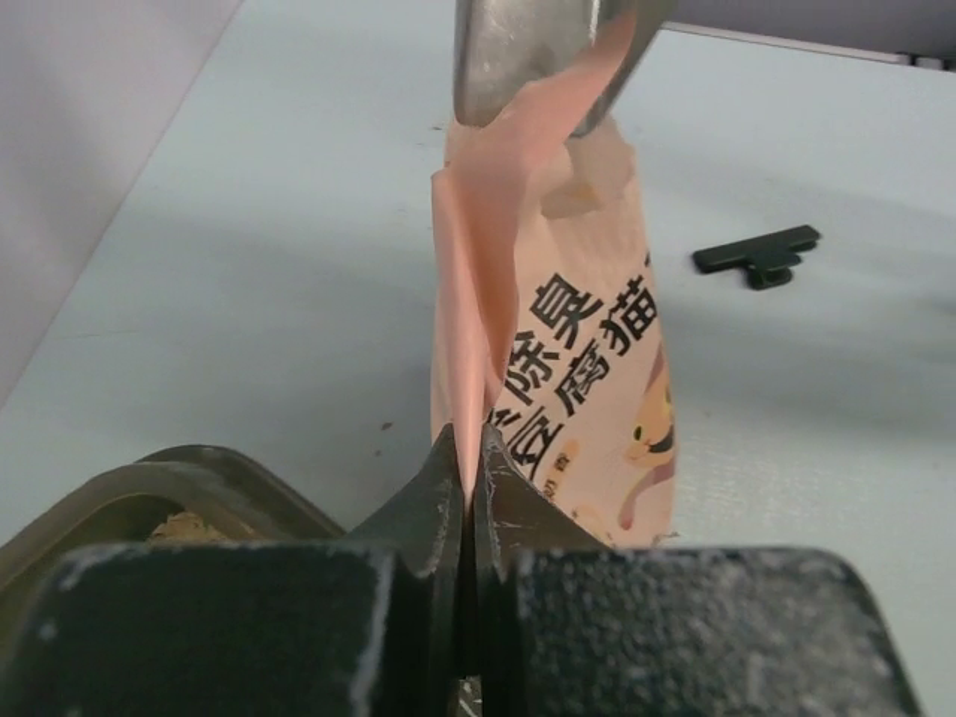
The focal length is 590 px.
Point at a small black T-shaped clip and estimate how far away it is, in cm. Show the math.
Position in the image: (768, 257)
Opposite edges: (754, 238), (766, 288)
Size in pixels = √((766 − 754)² + (288 − 238)²) = 51 px
True size ≈ 4.1 cm
Distance = focal length × true size ÷ size in pixels = 590 × 4.1 ÷ 51 = 47.4 cm
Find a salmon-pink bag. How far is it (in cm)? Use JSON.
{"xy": [548, 344], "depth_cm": 18.3}
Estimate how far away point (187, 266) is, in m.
0.462
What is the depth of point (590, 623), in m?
0.032
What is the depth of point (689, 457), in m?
0.393
